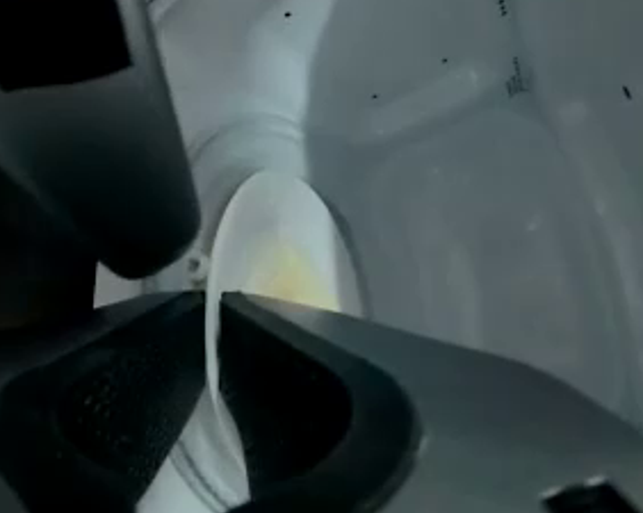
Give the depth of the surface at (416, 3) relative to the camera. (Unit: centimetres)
About 18.2 centimetres.
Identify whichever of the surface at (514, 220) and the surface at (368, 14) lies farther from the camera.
The surface at (514, 220) is further.
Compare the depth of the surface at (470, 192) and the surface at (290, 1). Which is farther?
The surface at (470, 192), I'd say.
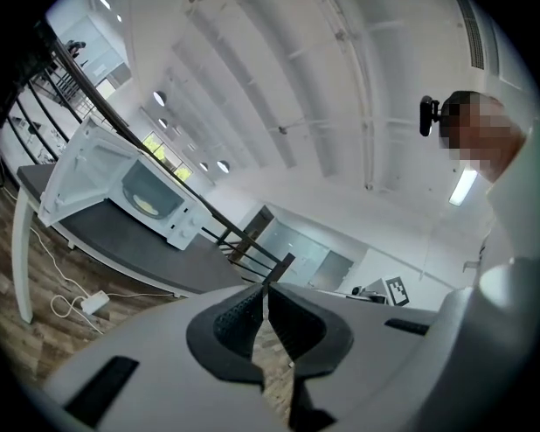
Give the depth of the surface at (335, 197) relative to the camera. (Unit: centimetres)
About 301.8 centimetres.
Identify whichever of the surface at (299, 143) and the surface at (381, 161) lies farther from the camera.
The surface at (299, 143) is further.
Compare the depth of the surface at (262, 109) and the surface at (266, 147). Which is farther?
The surface at (266, 147), I'd say.
